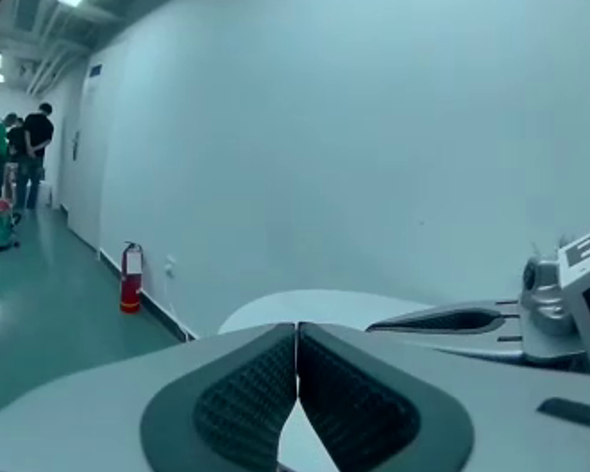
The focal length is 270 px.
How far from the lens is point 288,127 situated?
3.319 ft

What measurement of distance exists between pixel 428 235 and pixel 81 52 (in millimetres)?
4617

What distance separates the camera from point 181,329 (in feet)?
5.10

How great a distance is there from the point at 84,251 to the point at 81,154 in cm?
112.1

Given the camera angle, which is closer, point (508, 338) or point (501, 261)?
point (508, 338)

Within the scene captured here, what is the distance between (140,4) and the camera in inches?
71.37

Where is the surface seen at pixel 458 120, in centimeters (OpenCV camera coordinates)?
(48.3, -32.4, 67.3)

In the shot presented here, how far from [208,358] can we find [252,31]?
56.61 inches

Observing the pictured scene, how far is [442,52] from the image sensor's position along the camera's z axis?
660 millimetres

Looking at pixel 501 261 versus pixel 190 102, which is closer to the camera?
pixel 501 261

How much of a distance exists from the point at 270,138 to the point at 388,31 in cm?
61.3

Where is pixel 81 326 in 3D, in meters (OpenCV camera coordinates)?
(-1.331, 0.616, 1.454)

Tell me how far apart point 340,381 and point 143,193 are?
196.9 cm

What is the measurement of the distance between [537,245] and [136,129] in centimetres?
232.5

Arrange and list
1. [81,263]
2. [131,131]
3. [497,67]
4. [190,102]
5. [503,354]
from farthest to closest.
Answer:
[81,263] > [131,131] > [190,102] > [497,67] > [503,354]

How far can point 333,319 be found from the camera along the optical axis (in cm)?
62.1

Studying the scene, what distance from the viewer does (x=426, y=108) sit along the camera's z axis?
2.363 feet

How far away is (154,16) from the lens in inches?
64.73

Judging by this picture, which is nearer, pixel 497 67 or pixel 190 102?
pixel 497 67

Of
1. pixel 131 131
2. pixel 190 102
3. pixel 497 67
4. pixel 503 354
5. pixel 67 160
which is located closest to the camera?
pixel 503 354

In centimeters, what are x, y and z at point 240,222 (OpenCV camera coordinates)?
(-24.4, -5.7, 120.0)

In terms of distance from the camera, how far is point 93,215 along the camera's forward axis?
2.36 m

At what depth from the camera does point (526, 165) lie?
23.17 inches
